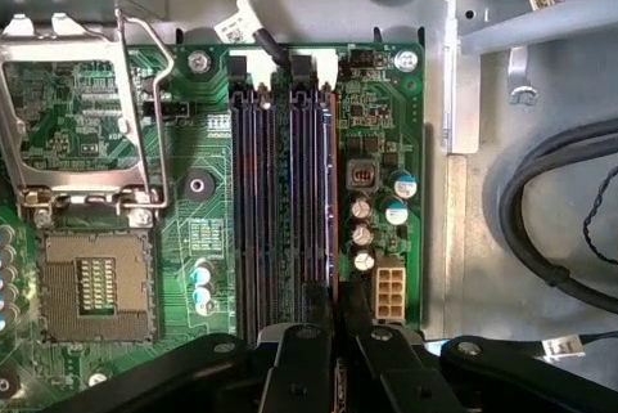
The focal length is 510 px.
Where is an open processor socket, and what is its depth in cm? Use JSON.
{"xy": [94, 282], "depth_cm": 18.3}
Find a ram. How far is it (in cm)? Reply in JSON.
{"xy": [326, 212], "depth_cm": 16.8}
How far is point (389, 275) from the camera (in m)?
0.172
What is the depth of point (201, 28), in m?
0.184
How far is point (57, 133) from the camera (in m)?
0.178
